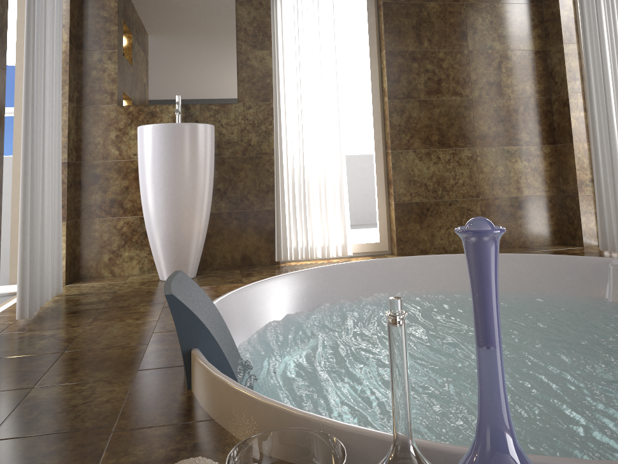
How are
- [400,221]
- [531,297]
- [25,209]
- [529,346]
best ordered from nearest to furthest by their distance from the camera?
[529,346] → [531,297] → [25,209] → [400,221]

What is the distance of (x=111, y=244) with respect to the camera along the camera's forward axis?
3.57m

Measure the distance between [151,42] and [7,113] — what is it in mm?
952

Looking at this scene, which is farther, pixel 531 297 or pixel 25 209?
pixel 25 209

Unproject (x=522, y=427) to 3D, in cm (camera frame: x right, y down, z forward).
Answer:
(42, 37, 118)

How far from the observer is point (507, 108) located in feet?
12.9

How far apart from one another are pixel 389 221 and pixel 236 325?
233 cm

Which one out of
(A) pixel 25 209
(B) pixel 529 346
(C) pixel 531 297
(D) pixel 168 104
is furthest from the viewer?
(D) pixel 168 104

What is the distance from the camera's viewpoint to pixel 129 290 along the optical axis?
3123mm

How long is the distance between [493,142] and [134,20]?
264cm

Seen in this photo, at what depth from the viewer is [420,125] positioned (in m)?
3.82

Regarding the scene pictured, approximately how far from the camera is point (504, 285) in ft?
7.81

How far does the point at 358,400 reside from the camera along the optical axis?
4.48 ft

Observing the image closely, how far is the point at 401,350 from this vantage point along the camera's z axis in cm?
74

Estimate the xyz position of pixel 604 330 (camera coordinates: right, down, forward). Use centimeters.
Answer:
(90, 29, 178)

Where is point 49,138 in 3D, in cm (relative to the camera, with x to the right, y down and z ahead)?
(-130, -46, 275)

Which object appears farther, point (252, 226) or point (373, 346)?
point (252, 226)

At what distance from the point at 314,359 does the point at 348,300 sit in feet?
2.34

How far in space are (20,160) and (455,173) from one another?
9.19 ft

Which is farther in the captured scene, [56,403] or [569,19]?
[569,19]

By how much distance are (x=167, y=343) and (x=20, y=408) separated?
1.31ft

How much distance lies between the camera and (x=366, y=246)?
12.9 ft

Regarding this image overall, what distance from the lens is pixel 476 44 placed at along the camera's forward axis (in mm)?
3835
